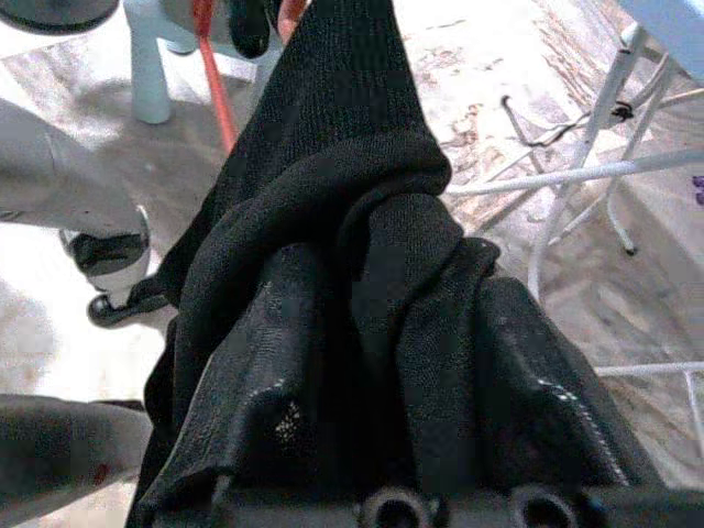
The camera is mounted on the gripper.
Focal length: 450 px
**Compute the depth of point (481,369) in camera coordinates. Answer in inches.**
2.6in

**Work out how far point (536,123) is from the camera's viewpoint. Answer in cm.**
129.5cm

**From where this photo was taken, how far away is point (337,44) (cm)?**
9.4cm

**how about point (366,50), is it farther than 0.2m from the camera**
no

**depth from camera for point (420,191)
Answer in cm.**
8.7cm

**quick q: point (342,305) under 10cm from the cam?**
yes

